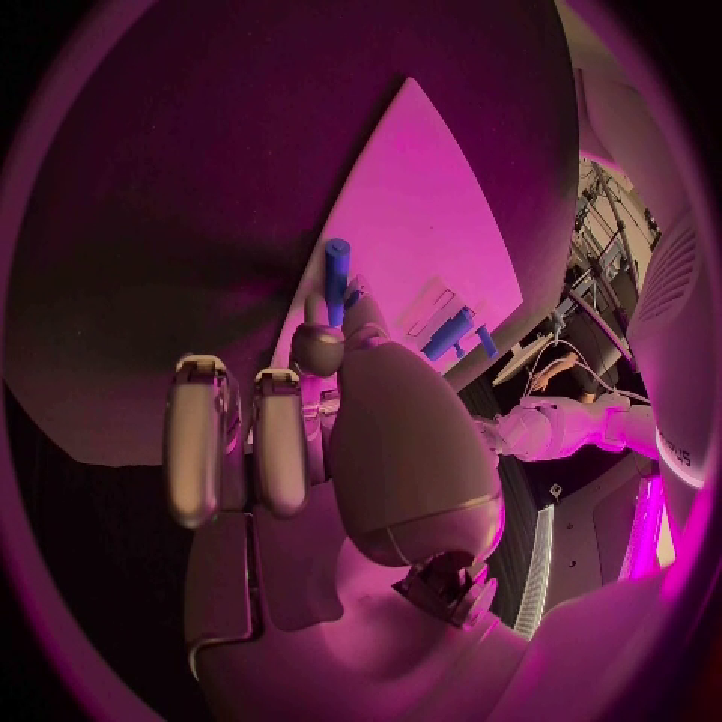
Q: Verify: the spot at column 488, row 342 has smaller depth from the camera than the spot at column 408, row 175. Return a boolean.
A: False
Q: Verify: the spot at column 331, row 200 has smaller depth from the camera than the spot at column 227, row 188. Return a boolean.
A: False
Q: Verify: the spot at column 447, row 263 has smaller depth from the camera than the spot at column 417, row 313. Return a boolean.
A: True
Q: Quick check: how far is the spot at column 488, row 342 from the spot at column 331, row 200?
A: Approximately 28.2 cm.
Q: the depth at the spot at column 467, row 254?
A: Approximately 15.7 cm.
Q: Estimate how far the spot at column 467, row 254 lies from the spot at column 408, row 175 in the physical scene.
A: Approximately 9.7 cm.
